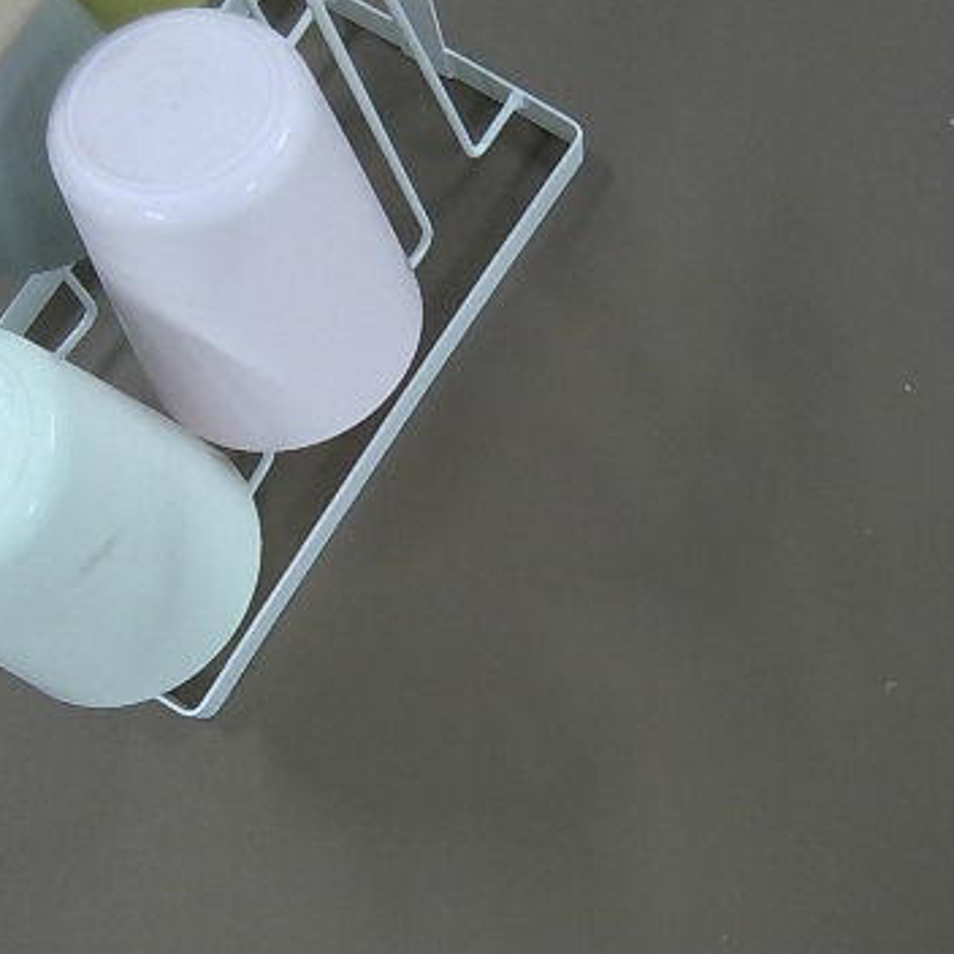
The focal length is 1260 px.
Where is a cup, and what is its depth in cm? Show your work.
Location: (245, 250)
Edge pixels: (131, 25), (335, 432)
Size in the image = sqrt((335 - 131)^2 + (432 - 25)^2) = 455 px
Actual size ≈ 10.1 cm
Distance = focal length * actual size / size in the image = 1260 * 10.1 / 455 = 28.0 cm
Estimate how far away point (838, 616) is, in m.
0.393
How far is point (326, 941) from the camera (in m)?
0.386
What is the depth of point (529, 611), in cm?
39.9
